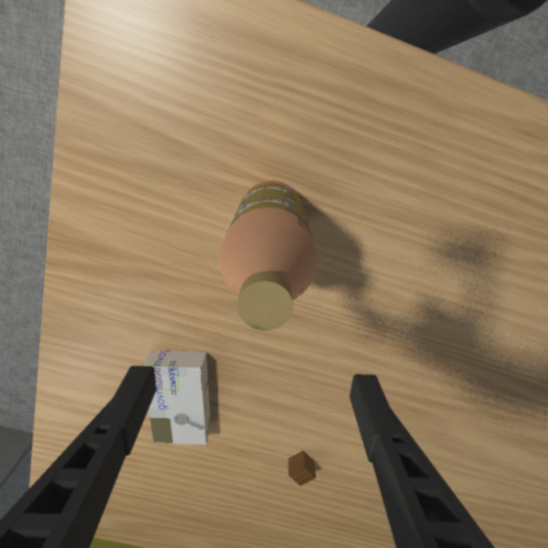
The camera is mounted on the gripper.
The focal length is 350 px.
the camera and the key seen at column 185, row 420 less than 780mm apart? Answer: Yes.
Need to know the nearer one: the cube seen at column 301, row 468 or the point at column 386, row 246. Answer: The point at column 386, row 246.
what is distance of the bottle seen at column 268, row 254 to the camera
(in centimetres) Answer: 20.9cm.
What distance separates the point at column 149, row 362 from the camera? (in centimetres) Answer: 42.7cm.
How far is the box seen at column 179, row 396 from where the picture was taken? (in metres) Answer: 0.439m.
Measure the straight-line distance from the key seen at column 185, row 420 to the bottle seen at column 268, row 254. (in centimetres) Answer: 33.1cm.
